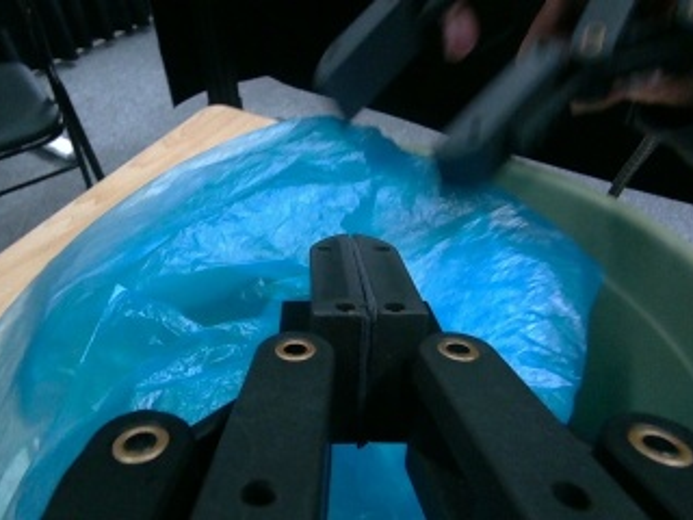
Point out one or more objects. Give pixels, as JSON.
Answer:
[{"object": "bag", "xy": [204, 250]}]

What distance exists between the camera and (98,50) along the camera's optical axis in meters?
2.112

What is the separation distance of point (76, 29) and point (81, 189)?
42.59 inches

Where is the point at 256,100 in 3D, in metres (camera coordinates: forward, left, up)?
(1.773, 0.347, 0.611)

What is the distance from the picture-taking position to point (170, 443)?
0.053 m

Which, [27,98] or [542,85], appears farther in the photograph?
[27,98]

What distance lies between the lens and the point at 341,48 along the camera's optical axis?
0.158 meters

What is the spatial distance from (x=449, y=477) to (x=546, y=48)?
0.123m

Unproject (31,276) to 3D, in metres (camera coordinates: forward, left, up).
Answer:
(0.409, 0.293, -0.015)

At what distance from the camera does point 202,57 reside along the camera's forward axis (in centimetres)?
137.6

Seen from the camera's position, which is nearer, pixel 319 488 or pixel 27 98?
pixel 319 488

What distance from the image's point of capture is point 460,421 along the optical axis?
5.9 centimetres

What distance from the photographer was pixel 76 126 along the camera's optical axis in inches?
38.10

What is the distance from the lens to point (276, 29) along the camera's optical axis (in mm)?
1369

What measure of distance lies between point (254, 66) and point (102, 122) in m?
0.652

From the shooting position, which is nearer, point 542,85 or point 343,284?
point 343,284

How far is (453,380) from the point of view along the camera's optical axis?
66 millimetres

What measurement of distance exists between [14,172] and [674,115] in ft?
5.701
